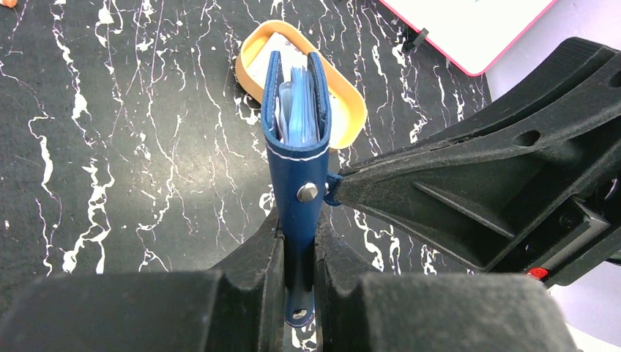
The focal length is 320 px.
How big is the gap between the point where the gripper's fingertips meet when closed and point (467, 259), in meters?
0.08

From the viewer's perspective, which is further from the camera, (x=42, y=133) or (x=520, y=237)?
(x=42, y=133)

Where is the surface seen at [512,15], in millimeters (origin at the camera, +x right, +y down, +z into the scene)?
(352, -276, 529)

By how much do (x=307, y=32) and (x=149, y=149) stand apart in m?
0.29

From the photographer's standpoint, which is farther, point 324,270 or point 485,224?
point 485,224

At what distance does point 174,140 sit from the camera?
1.225 ft

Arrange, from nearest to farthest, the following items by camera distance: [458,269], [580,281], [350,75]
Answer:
[350,75] < [458,269] < [580,281]

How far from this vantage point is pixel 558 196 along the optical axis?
0.405ft

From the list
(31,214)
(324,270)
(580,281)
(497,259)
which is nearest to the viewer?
(324,270)

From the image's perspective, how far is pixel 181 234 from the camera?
0.36 meters

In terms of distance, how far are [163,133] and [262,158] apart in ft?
0.40

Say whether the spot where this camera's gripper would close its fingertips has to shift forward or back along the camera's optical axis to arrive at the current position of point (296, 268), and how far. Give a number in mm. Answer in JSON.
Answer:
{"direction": "back", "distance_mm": 33}

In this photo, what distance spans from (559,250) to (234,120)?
14.09 inches

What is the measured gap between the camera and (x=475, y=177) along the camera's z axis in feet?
0.45

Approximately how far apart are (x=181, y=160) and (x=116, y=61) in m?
0.13

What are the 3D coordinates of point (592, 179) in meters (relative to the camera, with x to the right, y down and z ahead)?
(0.108, 0.000, 0.117)

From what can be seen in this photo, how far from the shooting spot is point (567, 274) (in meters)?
0.13

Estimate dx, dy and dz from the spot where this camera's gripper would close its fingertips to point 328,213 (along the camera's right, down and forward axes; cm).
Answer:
(3.6, 3.1, 30.4)

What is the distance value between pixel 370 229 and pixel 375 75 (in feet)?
0.83

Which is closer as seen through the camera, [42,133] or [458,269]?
[42,133]

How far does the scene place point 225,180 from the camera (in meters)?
0.39

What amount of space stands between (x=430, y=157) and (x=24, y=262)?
14.68 inches

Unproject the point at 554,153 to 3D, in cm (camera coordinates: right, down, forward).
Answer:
(9.6, -1.0, 12.0)

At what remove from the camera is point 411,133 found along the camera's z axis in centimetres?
54.5

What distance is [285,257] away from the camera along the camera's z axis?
0.370 ft

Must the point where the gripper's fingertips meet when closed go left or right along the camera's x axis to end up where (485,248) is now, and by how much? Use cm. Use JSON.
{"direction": "right", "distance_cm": 8.8}

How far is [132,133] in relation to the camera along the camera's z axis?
0.35 metres
